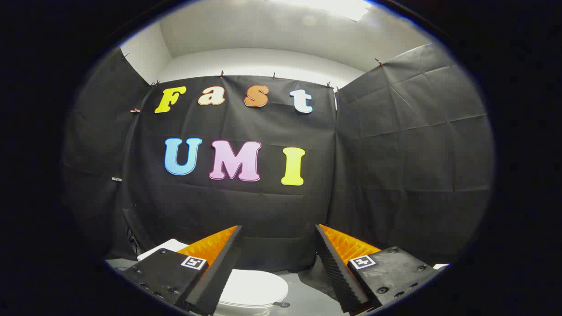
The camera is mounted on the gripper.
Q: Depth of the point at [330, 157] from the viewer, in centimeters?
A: 112.7
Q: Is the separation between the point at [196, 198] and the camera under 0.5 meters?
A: nope
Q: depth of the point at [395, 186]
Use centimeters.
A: 63.1
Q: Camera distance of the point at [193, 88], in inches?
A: 41.8
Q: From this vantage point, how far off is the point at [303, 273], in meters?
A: 0.918
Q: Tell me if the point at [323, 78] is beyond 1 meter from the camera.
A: yep
